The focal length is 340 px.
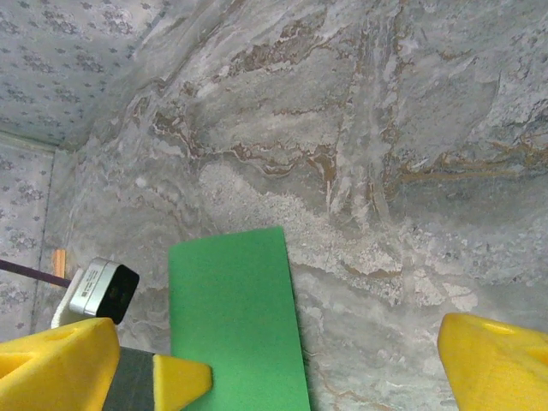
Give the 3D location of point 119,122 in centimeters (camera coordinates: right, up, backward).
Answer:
(-25.2, 13.4, -53.8)

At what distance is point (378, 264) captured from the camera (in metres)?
0.201

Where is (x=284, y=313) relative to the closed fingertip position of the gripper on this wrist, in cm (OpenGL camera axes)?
(0.6, -4.0, -13.9)

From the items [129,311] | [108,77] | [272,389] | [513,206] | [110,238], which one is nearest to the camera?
[513,206]

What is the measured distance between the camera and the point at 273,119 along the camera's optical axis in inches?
11.34

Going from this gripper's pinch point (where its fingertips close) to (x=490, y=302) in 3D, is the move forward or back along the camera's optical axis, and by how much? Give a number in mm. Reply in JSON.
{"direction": "forward", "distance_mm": 66}

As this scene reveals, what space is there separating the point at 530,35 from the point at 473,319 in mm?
164

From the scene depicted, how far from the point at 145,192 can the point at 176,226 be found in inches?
3.88

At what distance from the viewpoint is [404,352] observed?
18.1 cm

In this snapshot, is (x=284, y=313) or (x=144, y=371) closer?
(x=144, y=371)

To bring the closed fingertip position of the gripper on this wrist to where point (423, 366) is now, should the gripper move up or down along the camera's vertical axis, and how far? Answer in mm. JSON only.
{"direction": "down", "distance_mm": 49}

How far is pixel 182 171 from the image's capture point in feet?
1.230

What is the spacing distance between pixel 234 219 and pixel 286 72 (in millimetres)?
136

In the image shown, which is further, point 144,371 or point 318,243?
point 318,243

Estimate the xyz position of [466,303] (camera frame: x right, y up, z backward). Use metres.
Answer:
(0.095, -0.049, -0.165)

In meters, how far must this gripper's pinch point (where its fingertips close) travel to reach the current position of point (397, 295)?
0.119

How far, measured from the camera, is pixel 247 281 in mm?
258

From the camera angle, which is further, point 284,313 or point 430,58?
point 284,313

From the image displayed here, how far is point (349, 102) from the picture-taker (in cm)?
23.7

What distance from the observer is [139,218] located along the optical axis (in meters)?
0.424

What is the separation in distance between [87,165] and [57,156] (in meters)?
0.234

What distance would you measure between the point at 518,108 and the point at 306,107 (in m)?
0.141

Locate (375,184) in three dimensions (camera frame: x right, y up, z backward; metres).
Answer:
(0.063, 0.014, -0.211)

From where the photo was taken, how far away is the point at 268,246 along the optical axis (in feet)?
0.839

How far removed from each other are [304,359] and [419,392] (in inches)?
2.98

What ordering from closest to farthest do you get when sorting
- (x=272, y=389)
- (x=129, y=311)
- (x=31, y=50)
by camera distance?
(x=272, y=389)
(x=129, y=311)
(x=31, y=50)

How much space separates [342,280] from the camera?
21.5 cm
